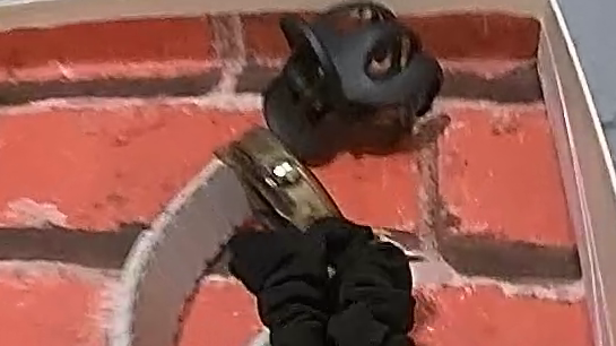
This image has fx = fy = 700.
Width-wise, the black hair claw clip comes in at 56 mm.
